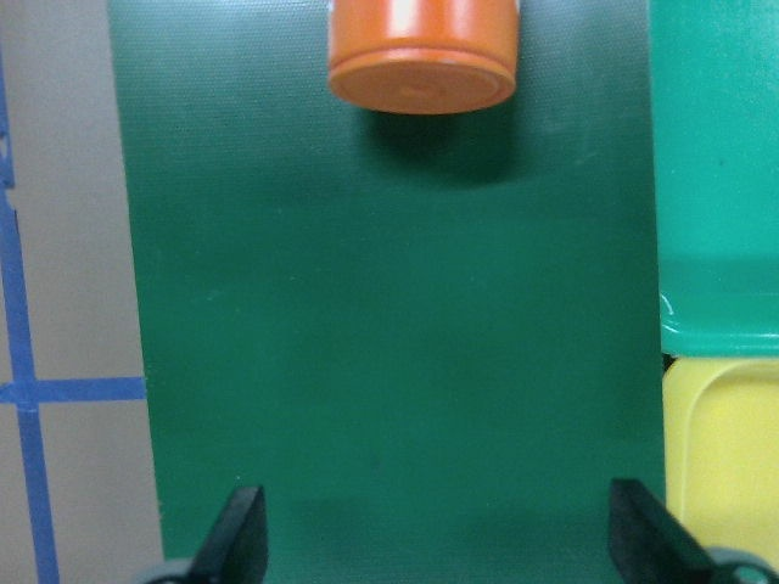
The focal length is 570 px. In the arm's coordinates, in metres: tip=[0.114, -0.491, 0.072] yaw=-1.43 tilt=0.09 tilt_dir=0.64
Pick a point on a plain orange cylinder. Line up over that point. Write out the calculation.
Plain orange cylinder: pixel (404, 55)
Where the gripper would land: (433, 489)
Gap right in the picture: about -0.006 m
Gap up in the picture: about 0.110 m
Picture right, in the arm's axes = (cos(yaw), sin(yaw)) = (cos(-1.43), sin(-1.43)) = (0.140, -0.990)
Picture up, in the arm's axes = (-sin(yaw), cos(yaw)) = (0.990, 0.140)
Move = gap right * picture right + gap up * picture up = -0.006 * (0.140, -0.990) + 0.110 * (0.990, 0.140) = (0.108, 0.021) m
New position = tip + move = (0.114, -0.491) + (0.108, 0.021) = (0.222, -0.470) m
Distance to move = sqrt(0.108^2 + 0.021^2) = 0.110 m
Already lined up (within 0.02 m)? 0.110 >= 0.02, so no
